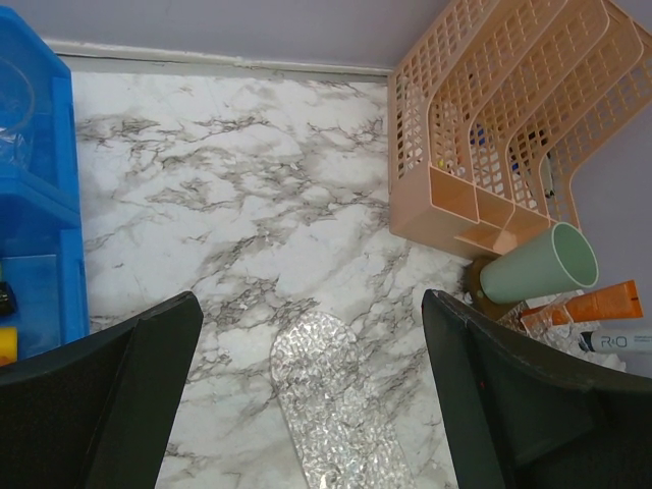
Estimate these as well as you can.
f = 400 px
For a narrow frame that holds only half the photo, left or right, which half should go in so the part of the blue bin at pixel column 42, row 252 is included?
Left
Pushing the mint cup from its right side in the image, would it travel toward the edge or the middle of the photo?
The middle
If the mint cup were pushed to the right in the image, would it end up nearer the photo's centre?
No
